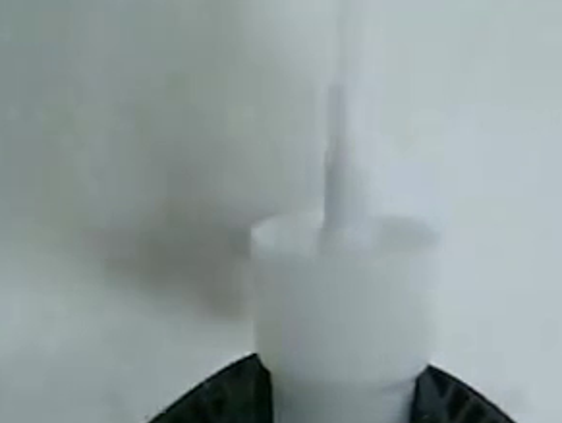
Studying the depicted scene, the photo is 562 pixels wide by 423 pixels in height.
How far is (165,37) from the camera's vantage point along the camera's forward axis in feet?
0.511

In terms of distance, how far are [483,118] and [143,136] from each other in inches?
2.47

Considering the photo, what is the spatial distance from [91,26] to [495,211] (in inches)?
3.20

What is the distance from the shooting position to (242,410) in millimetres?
123

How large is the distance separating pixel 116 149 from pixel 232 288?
0.033m

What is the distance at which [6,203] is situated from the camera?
0.161 metres

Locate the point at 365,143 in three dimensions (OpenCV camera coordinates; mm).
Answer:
(16, -13, 164)

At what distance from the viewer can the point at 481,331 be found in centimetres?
17.6

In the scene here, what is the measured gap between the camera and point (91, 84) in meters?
0.157

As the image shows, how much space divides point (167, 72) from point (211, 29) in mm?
11

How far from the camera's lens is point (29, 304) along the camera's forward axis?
6.55 inches

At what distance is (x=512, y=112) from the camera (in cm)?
16.5

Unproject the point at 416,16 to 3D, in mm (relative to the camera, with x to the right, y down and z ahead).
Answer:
(24, -35, 158)

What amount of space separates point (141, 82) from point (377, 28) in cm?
4.2

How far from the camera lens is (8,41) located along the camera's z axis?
0.506 feet

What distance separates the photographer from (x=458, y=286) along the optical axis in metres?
0.173

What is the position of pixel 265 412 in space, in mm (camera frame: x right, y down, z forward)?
(-2, 30, 131)

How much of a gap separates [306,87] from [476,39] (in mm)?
32
